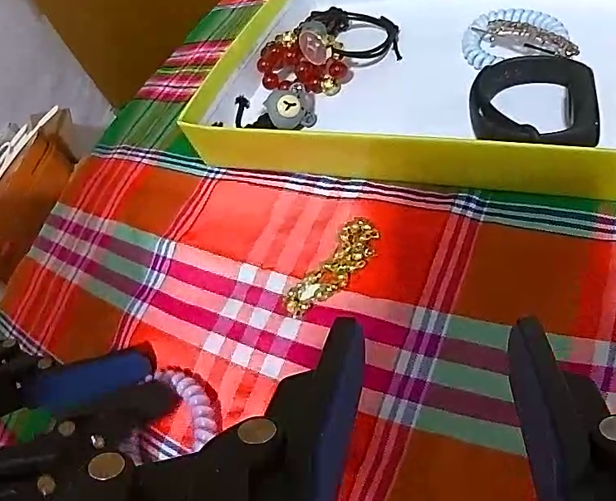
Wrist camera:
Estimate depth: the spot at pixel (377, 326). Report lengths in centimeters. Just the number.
18.6

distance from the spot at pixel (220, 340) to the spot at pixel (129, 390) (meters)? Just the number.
0.045

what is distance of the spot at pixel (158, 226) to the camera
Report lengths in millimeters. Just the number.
267

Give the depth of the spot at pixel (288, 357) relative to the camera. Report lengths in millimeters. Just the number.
195

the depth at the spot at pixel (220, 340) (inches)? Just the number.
8.4

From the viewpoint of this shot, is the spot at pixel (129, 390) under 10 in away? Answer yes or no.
Yes

